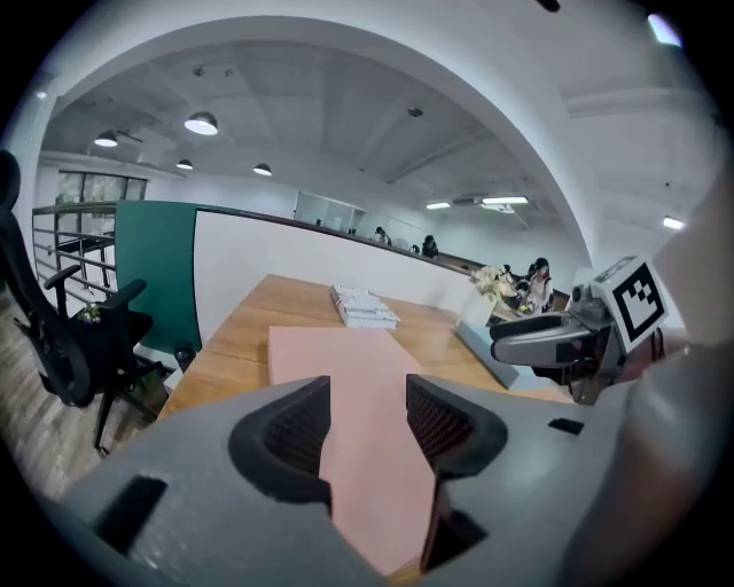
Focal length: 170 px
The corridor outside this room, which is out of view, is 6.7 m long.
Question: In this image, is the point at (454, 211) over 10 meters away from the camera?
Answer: nope

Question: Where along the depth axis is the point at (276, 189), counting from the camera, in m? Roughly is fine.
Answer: 4.9 meters

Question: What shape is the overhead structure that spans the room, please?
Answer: A curved arch

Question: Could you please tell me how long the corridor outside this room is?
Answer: The corridor outside this room is 6.7 m long.

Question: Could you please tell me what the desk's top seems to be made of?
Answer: Wood, or a wood-look material

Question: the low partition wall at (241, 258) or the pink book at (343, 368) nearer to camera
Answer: the pink book

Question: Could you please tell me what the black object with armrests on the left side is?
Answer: It is an office chair.

